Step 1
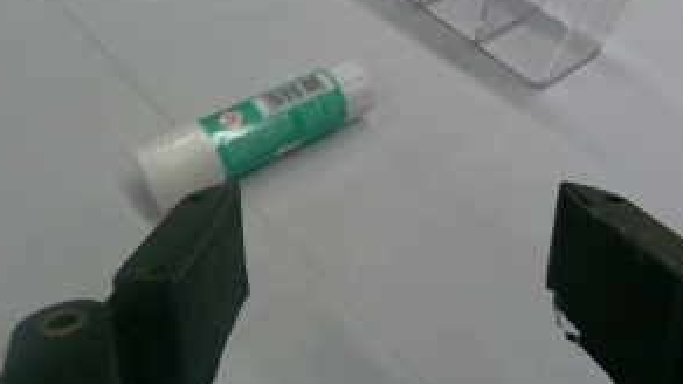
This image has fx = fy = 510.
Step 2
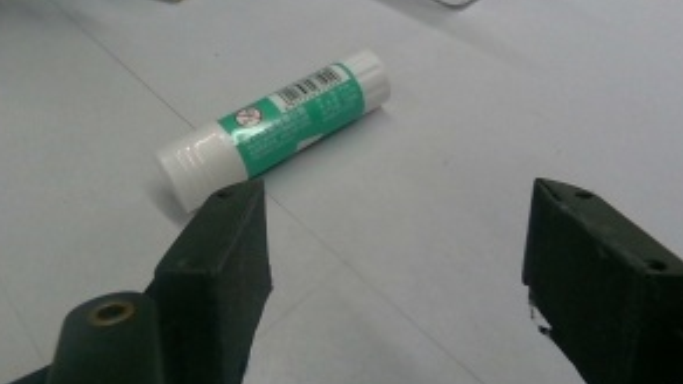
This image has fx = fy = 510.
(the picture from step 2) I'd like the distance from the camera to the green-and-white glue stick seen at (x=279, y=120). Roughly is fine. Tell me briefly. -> Maybe 0.19 m.
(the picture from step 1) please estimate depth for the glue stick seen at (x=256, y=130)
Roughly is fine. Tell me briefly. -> It's about 0.19 m away.
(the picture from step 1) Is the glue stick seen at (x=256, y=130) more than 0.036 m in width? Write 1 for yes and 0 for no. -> 0
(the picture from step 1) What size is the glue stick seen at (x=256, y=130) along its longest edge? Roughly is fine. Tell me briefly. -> I make the glue stick seen at (x=256, y=130) about 0.10 m.
